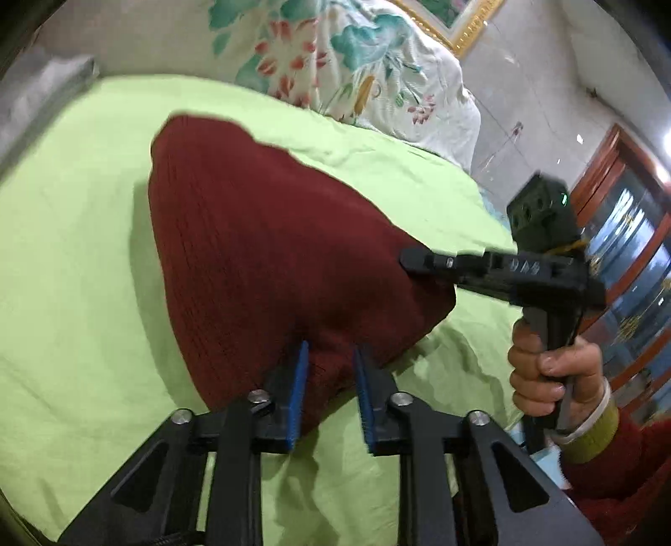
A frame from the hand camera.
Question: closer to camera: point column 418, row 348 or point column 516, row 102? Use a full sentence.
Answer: Of point column 418, row 348 and point column 516, row 102, the one in front from the camera's view is point column 418, row 348.

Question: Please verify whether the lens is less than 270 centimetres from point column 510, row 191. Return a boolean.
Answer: true

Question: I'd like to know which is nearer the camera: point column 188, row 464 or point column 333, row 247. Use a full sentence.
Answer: Checking point column 188, row 464 against point column 333, row 247, the one with less depth is point column 188, row 464.

